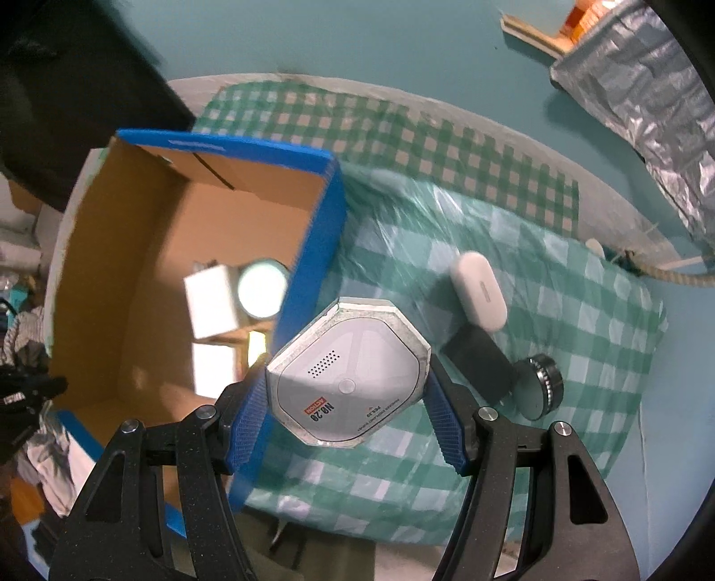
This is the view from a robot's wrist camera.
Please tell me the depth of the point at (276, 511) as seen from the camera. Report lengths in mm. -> The z-distance from the camera to the point at (276, 511) is 228 millimeters.
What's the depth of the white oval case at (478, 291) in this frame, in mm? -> In camera coordinates, the white oval case at (478, 291) has a depth of 214 millimeters.
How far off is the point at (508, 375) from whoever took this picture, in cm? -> Relative to the camera, the point at (508, 375) sits at a depth of 19.2 centimeters.
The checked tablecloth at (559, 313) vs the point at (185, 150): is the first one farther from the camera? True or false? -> true
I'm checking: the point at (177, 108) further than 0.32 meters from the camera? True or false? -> true
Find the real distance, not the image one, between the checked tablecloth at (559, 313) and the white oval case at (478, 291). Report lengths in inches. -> Measured in 3D, the distance from the checked tablecloth at (559, 313) to the white oval case at (478, 291) is 4.7 inches.
